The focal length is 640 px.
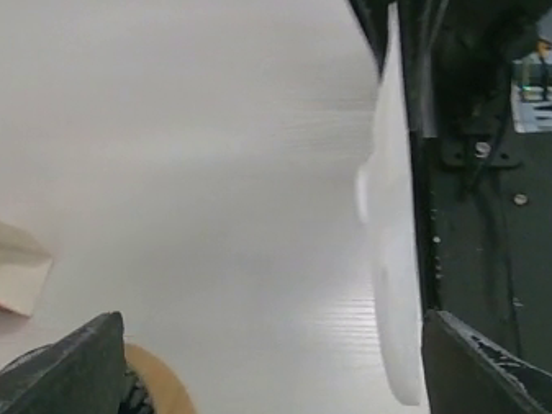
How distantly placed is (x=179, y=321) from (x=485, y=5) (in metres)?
0.34

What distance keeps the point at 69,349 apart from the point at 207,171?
46.4cm

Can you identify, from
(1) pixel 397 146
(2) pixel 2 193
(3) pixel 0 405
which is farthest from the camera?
(2) pixel 2 193

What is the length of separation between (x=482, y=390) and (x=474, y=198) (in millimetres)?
476

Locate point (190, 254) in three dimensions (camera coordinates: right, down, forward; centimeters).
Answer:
(-7.2, 4.1, 54.3)

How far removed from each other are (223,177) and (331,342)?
0.575ft

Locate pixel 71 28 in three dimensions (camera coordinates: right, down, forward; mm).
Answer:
(-203, -176, 647)

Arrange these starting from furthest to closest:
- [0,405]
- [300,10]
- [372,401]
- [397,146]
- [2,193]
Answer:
[300,10] > [2,193] > [372,401] > [397,146] > [0,405]

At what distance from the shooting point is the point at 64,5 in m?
0.66

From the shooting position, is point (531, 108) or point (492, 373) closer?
point (492, 373)

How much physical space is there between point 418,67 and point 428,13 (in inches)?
0.71

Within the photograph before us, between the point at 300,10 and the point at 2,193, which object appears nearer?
the point at 2,193

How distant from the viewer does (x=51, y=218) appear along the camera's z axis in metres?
0.56

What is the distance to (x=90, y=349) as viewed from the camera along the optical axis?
12.4cm

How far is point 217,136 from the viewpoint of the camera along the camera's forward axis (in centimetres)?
59.2

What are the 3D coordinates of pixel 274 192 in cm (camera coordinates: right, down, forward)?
(-0.2, -1.2, 56.7)

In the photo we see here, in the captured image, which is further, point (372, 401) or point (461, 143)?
point (461, 143)

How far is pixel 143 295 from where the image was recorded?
1.733ft

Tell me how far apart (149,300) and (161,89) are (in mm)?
208

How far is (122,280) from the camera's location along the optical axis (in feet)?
1.75

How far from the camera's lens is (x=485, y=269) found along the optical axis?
1.743ft

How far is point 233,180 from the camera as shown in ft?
1.88

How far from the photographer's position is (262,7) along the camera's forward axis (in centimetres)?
65.4
